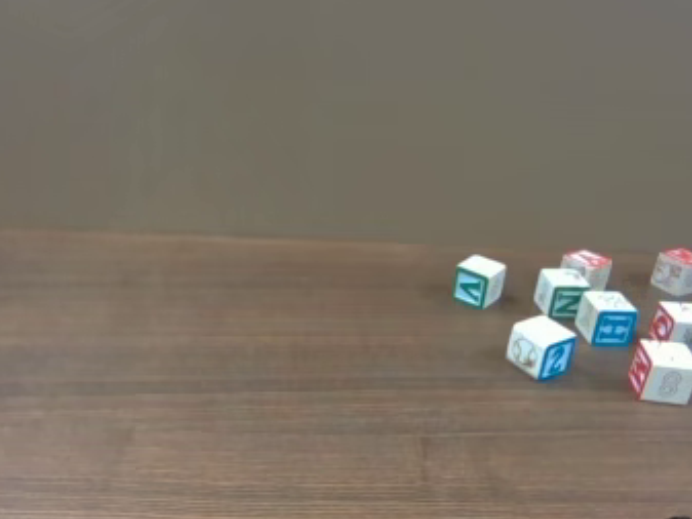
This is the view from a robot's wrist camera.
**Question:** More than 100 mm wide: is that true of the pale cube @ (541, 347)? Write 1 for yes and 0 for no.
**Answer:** 0

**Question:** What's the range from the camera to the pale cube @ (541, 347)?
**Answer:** roughly 434 mm

